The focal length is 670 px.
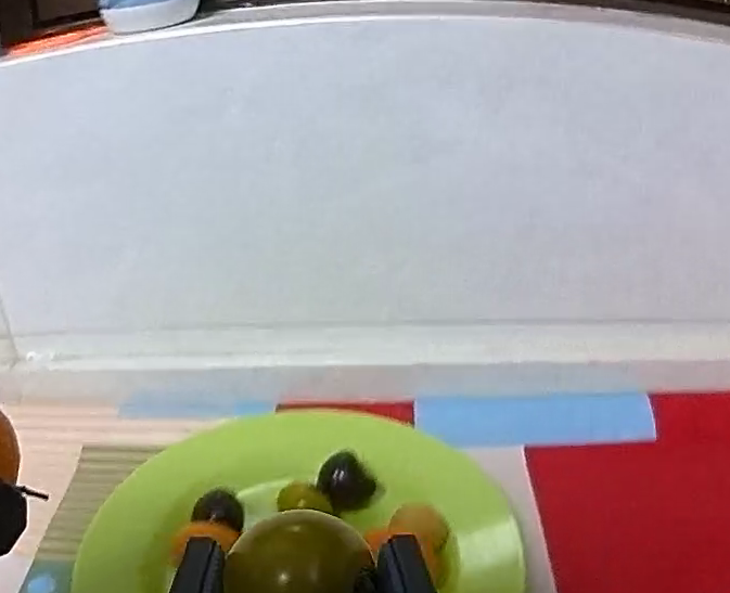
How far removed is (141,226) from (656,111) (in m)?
0.309

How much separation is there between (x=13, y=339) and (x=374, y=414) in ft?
0.833

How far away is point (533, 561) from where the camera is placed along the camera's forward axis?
314 mm

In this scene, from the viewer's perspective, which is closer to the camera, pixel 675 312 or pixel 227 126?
pixel 227 126

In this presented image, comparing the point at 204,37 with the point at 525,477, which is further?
the point at 525,477

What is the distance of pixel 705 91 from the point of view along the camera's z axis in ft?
1.117

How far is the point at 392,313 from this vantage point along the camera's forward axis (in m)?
0.409

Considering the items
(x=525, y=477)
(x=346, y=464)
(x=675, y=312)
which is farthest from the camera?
(x=675, y=312)

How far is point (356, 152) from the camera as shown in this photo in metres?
0.363

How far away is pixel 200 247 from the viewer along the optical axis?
38.9 cm

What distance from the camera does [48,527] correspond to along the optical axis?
0.333 m

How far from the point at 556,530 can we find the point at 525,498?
0.096 ft

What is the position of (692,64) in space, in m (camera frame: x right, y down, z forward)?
(0.188, -0.136, 0.334)

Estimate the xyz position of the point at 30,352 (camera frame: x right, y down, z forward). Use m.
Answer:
(-0.231, 0.035, 0.421)

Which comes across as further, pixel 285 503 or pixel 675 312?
pixel 675 312

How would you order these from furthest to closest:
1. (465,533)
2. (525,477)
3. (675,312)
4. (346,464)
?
(675,312) → (525,477) → (346,464) → (465,533)

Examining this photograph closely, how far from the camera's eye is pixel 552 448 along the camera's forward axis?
15.23 inches

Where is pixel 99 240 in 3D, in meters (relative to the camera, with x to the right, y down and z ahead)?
(-0.161, -0.037, 0.385)

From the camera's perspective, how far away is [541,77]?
0.343 meters

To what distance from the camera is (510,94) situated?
0.347m

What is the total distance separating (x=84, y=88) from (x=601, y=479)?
1.216ft

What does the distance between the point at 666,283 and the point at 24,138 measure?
404 millimetres

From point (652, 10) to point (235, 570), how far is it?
16.48 inches
